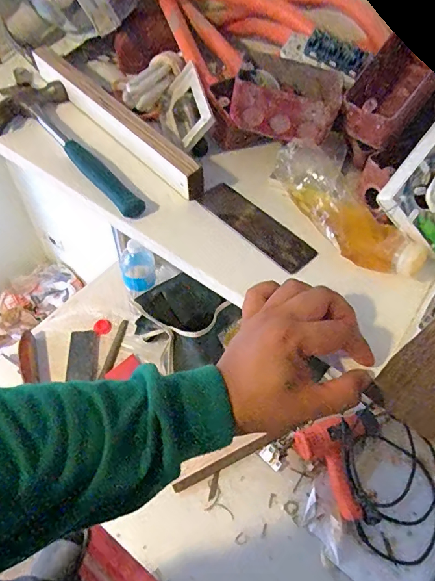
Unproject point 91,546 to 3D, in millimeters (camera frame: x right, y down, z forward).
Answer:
(-333, 674, 1081)

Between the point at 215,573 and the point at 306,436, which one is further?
the point at 306,436

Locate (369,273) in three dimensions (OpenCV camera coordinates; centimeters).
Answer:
(13.8, -1.5, 37.4)

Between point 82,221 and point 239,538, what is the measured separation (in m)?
1.361

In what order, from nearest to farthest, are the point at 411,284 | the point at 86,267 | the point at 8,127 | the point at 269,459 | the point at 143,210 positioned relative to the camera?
the point at 411,284
the point at 143,210
the point at 8,127
the point at 269,459
the point at 86,267

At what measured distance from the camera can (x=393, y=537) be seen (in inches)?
31.28

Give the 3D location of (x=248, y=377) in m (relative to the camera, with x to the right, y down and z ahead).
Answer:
(0.023, 0.063, 0.298)

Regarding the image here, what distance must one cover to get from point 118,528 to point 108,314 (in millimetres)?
476

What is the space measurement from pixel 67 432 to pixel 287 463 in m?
0.706

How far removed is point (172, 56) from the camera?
1.703 ft

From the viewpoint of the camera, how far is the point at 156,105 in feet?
1.647

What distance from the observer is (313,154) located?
0.408m

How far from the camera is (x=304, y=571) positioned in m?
0.750

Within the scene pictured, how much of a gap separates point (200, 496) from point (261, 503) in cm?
12.2

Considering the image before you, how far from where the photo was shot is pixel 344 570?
2.458 ft

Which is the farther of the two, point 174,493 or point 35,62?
point 174,493

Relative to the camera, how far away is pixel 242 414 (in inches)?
11.50

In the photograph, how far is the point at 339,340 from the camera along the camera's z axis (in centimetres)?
30.7

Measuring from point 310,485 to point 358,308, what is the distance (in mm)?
613

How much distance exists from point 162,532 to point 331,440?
1.250ft

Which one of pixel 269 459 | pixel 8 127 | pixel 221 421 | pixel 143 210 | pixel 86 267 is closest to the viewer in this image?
pixel 221 421

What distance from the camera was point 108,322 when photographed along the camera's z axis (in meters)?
1.031

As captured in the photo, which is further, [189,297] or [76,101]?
[189,297]
